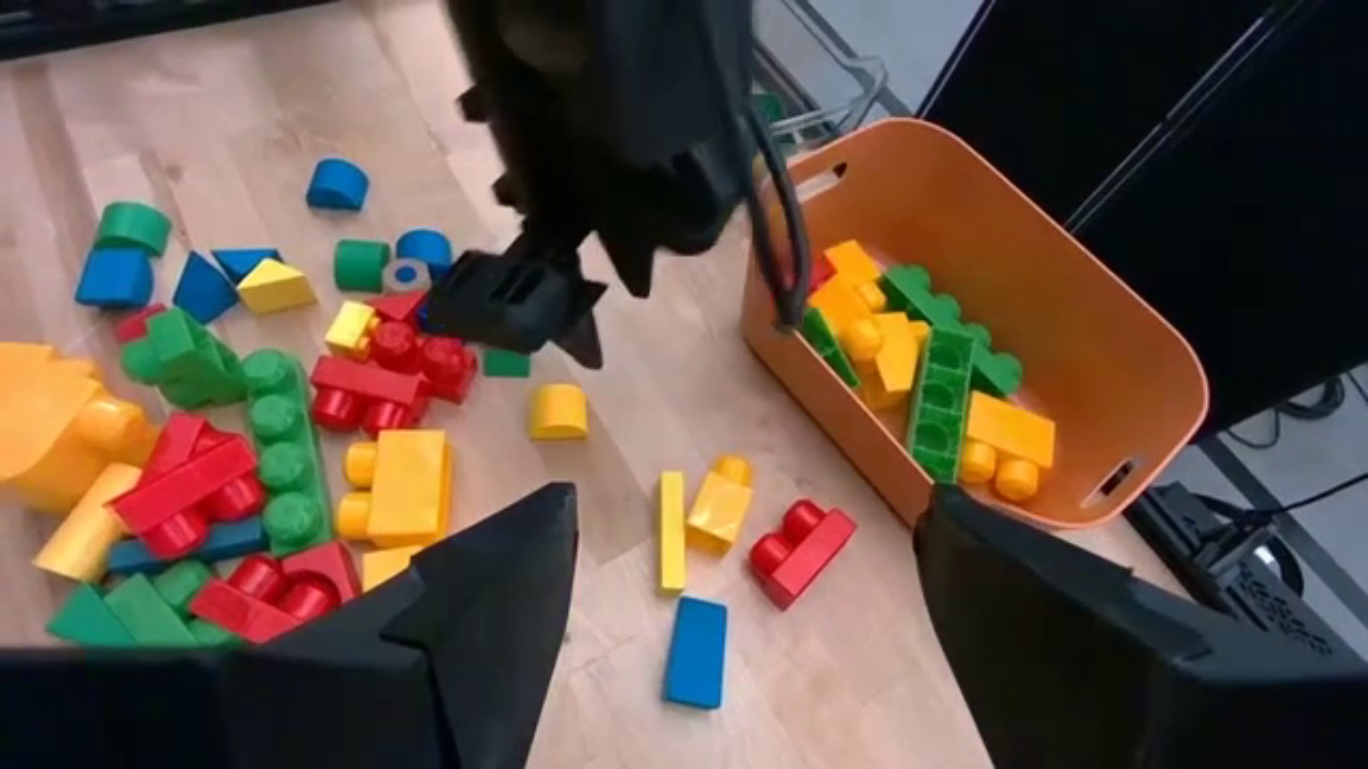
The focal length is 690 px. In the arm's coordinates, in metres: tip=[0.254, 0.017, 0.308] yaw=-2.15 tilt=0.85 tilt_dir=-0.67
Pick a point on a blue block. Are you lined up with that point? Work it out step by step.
Blue block: at (695, 665)
Going straight down, the gripper lands at: (648, 684)
Offset right in the picture ≈ 0.025 m
Offset up in the picture ≈ 0.008 m
Picture right, in the arm's axes = (cos(yaw), sin(yaw)) = (cos(-2.15), sin(-2.15)) = (-0.547, -0.837)
Picture up, in the arm's axes = (-sin(yaw), cos(yaw)) = (0.837, -0.547)
Move = offset right · picture right + offset up · picture up = 0.025 · (-0.547, -0.837) + 0.008 · (0.837, -0.547) = (-0.007, -0.025) m
New position = tip + move = (0.254, 0.017) + (-0.007, -0.025) = (0.247, -0.008) m
Distance to move = √((-0.007)² + (-0.025)²) = 0.026 m
Lined up (within 0.02 m)? 0.026 ≥ 0.02, so no
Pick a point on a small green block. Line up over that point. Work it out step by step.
Small green block: at (88, 626)
Going straight down, the gripper lands at: (648, 684)
Offset right in the picture ≈ -0.277 m
Offset up in the picture ≈ 0.016 m
Picture right, in the arm's axes = (cos(yaw), sin(yaw)) = (cos(-2.15), sin(-2.15)) = (-0.547, -0.837)
Picture up, in the arm's axes = (-sin(yaw), cos(yaw)) = (0.837, -0.547)
Move = offset right · picture right + offset up · picture up = -0.277 · (-0.547, -0.837) + 0.016 · (0.837, -0.547) = (0.165, 0.223) m
New position = tip + move = (0.254, 0.017) + (0.165, 0.223) = (0.419, 0.240) m
Distance to move = √(0.165² + 0.223²) = 0.277 m
Lined up before moving (within 0.02 m)? 0.277 ≥ 0.02, so no
